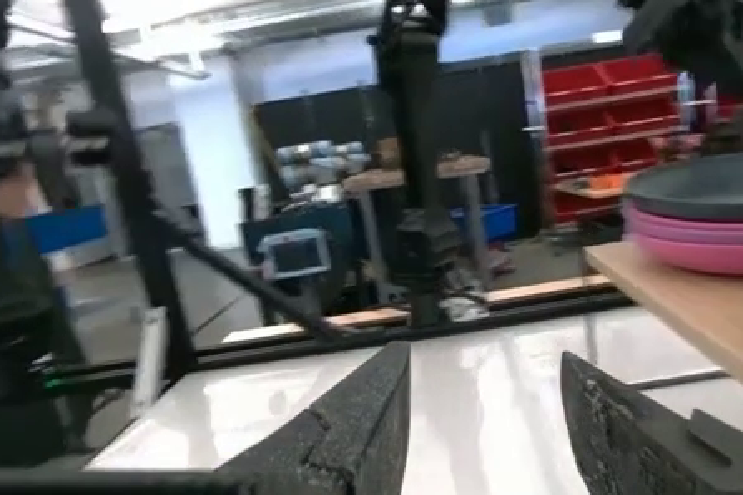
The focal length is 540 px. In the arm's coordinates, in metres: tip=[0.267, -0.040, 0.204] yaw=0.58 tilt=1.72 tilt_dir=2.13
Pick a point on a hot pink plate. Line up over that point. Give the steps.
Hot pink plate: pixel (725, 259)
Where the gripper would land: below the picture
Gap right in the picture ≈ 0.158 m
Gap up in the picture ≈ 0.205 m
Picture right, in the arm's axes = (cos(yaw), sin(yaw)) = (cos(0.58), sin(0.58)) = (0.836, 0.548)
Picture up, in the arm's axes = (-sin(yaw), cos(yaw)) = (-0.548, 0.836)
Move = gap right * picture right + gap up * picture up = 0.158 * (0.836, 0.548) + 0.205 * (-0.548, 0.836) = (0.020, 0.258) m
Target = tip + move = (0.267, -0.040) + (0.020, 0.258) = (0.287, 0.218) m
Distance to move = sqrt(0.020^2 + 0.258^2) = 0.259 m
Lined up before moving (within 0.02 m)? 0.259 >= 0.02, so no
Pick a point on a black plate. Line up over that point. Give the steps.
Black plate: pixel (732, 188)
Where the gripper would land: below the picture
Gap right in the picture ≈ 0.225 m
Gap up in the picture ≈ 0.316 m
Picture right, in the arm's axes = (cos(yaw), sin(yaw)) = (cos(0.58), sin(0.58)) = (0.836, 0.548)
Picture up, in the arm's axes = (-sin(yaw), cos(yaw)) = (-0.548, 0.836)
Move = gap right * picture right + gap up * picture up = 0.225 * (0.836, 0.548) + 0.316 * (-0.548, 0.836) = (0.015, 0.387) m
Target = tip + move = (0.267, -0.040) + (0.015, 0.387) = (0.282, 0.347) m
Distance to move = sqrt(0.015^2 + 0.387^2) = 0.387 m
Lined up before moving (within 0.02 m)? 0.387 >= 0.02, so no
